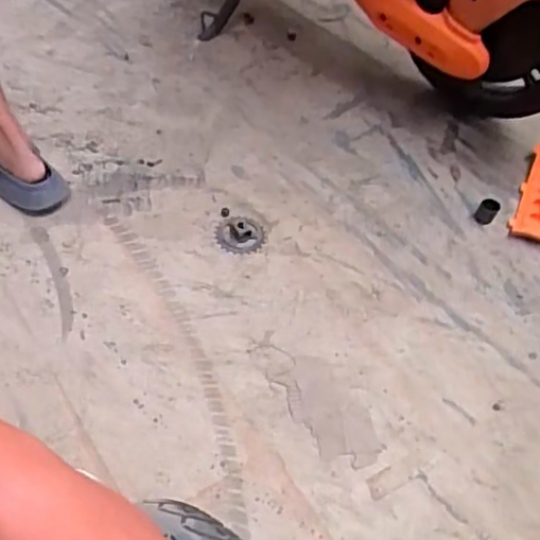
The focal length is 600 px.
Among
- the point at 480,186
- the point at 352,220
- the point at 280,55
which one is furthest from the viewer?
the point at 280,55

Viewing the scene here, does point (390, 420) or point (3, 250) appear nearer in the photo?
point (390, 420)

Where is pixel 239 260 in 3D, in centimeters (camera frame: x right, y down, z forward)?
(-5.4, -1.0, 102.2)

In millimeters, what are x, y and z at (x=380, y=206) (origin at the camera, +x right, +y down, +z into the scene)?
(195, -106, 1138)

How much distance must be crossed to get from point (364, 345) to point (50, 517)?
2.460ft

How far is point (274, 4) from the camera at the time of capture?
1.53 meters

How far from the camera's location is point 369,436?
832mm

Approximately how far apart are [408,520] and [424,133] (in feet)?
2.66

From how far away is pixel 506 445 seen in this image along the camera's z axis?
2.768 feet

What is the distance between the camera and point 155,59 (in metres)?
1.32

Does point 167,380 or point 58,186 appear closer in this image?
point 167,380

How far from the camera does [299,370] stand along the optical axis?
0.89 m

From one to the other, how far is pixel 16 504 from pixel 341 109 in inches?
46.76

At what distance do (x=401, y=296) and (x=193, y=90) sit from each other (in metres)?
0.61

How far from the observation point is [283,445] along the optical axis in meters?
0.81

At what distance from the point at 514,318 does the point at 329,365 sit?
12.92 inches

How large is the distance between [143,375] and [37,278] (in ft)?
0.80

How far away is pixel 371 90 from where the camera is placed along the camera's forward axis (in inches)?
53.09

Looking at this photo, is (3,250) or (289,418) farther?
(3,250)

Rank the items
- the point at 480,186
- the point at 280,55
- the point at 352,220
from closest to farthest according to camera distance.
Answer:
the point at 352,220 → the point at 480,186 → the point at 280,55

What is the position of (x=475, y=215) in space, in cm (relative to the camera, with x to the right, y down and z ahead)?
(37.2, -8.8, 116.4)

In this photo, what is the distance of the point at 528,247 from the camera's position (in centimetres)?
112.6

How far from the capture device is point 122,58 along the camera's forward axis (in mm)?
1312
